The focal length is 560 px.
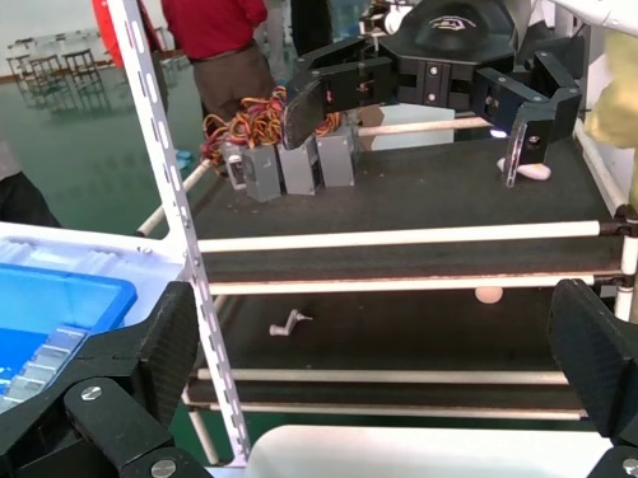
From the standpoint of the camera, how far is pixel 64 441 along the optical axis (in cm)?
10.2

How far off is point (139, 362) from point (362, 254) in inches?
42.34

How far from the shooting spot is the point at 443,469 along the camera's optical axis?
0.711 meters

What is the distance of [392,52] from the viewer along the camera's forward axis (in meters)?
0.306

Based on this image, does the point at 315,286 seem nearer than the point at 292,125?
No

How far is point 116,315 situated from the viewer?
500 millimetres

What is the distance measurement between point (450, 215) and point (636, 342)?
1.144m

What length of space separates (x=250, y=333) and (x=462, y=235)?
71.6cm

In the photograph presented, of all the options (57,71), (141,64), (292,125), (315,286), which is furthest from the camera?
(57,71)

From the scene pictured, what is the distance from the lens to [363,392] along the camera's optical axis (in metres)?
1.358

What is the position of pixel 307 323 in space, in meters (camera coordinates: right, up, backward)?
(-0.032, -0.244, -1.584)

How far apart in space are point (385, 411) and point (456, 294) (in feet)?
1.622

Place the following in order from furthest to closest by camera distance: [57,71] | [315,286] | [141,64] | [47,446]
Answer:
[57,71] → [315,286] → [141,64] → [47,446]

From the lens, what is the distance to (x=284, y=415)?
143.1cm

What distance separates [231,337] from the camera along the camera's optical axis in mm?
1554

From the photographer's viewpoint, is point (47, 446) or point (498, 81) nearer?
point (47, 446)

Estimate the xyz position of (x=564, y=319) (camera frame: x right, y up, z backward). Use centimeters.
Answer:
(6.7, -2.2, -14.7)

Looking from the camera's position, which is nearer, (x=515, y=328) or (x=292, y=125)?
(x=292, y=125)

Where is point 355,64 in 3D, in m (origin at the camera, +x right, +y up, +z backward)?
(0.020, 0.094, -0.302)

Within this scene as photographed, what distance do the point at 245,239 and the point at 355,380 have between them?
461 millimetres

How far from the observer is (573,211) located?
1.134 m

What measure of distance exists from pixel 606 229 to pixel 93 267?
2.901 feet

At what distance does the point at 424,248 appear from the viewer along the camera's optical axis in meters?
1.164
